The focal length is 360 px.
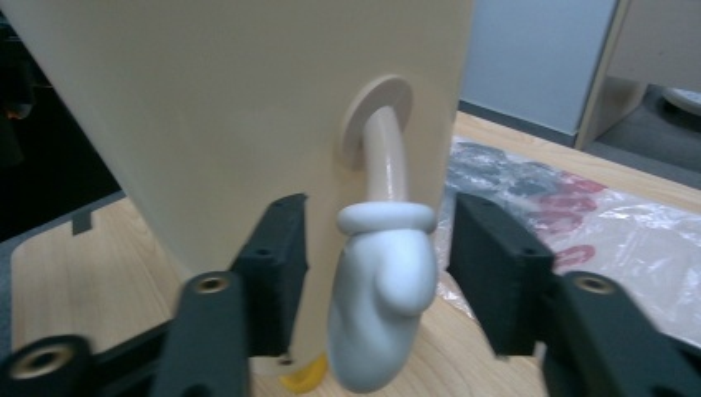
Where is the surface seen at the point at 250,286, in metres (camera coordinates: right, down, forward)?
(-0.020, 0.018, 0.072)

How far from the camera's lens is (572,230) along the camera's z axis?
0.343 meters

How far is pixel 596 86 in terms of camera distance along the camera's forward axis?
1.310 metres

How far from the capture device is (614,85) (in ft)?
4.518

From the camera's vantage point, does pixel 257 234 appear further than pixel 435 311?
No

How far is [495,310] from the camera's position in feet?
0.261

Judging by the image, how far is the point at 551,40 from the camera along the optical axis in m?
1.338

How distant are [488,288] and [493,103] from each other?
5.778 ft

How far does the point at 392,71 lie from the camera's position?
0.475 ft

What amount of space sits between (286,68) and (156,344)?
0.307 feet

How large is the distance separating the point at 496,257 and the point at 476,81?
1.783m

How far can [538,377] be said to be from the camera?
0.242 metres

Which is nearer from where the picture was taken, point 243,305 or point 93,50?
point 243,305

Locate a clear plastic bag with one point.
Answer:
(596,224)

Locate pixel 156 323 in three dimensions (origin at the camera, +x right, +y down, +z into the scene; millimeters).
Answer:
(-169, 110, 313)

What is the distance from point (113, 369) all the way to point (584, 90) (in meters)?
1.631

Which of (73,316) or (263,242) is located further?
(73,316)

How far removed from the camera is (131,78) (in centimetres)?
10.8
